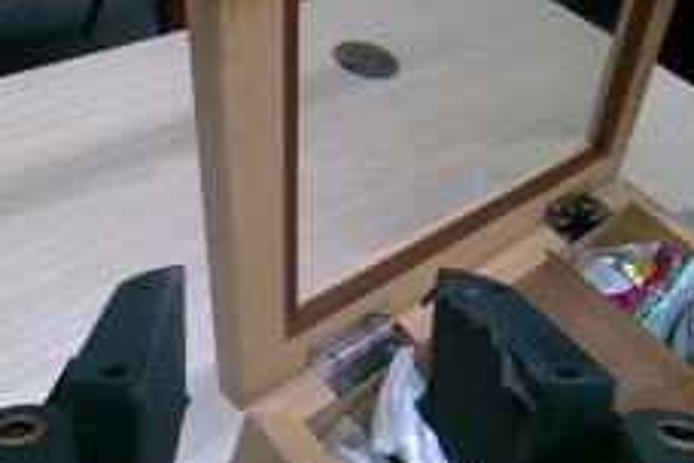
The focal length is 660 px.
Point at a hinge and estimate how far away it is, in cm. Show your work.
Position in the image: (351, 357)
Edge pixels: (343, 330), (372, 373)
Apparent size = √((372 − 343)² + (373 − 330)²) = 52 px
Real size ≈ 1.7 cm
Depth = focal length × real size / apparent size = 660 × 1.7 / 52 = 21.6 cm
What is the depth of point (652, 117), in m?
0.49
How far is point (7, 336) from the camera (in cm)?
28.7
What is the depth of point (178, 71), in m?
0.43
